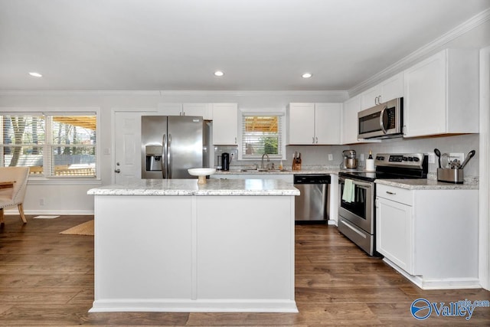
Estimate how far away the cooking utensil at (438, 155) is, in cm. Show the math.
Edge pixels: (435, 148), (441, 168)
Real size ≈ 20.5 cm
Apparent size = sqrt((441 - 435)^2 + (168 - 148)^2) = 21 px
Focal length ≈ 240 px
Distance from the camera = focal length * real size / apparent size = 240 * 20.5 / 21 = 234.3 cm
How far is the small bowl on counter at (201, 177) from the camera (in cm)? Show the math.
Edge pixels: (187, 170), (215, 170)
Real size ≈ 24.5 cm
Apparent size = 215 - 187 = 28 px
Distance from the camera = focal length * real size / apparent size = 240 * 24.5 / 28 = 210.0 cm
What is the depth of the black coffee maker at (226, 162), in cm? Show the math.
Edge pixels: (226, 152), (225, 171)
Real size ≈ 34.0 cm
Apparent size = sqrt((226 - 225)^2 + (171 - 152)^2) = 19 px
Distance from the camera = focal length * real size / apparent size = 240 * 34.0 / 19 = 429.5 cm
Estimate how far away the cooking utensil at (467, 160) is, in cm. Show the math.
Edge pixels: (475, 150), (459, 168)
Real size ≈ 20.9 cm
Apparent size = sqrt((475 - 459)^2 + (168 - 150)^2) = 24 px
Distance from the camera = focal length * real size / apparent size = 240 * 20.9 / 24 = 209.0 cm
